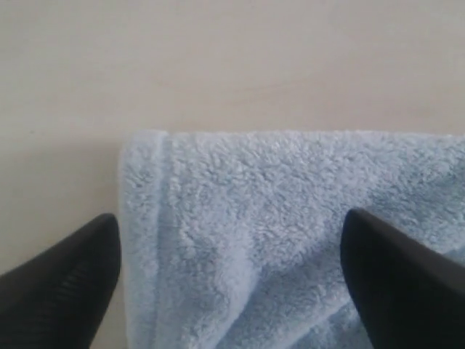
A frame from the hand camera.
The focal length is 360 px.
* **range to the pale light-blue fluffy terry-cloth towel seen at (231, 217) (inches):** 6
